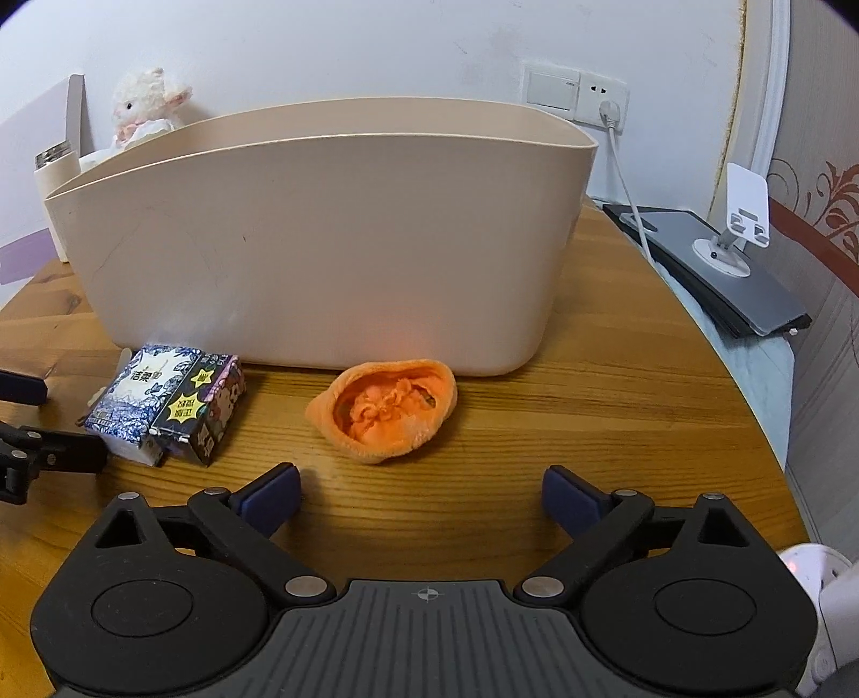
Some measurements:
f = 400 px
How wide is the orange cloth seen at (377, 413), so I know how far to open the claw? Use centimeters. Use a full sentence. Width-wise, the orange cloth seen at (377, 413) comes in at 5.3 centimeters.
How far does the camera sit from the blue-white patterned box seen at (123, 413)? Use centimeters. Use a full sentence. The camera sees the blue-white patterned box seen at (123, 413) at a depth of 14.9 centimeters.
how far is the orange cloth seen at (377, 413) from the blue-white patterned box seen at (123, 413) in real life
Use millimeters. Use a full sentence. Between the blue-white patterned box seen at (123, 413) and the orange cloth seen at (377, 413), the distance is 124 millimeters.
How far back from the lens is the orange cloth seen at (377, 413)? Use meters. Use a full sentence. Looking through the camera, the orange cloth seen at (377, 413) is about 0.165 meters away.
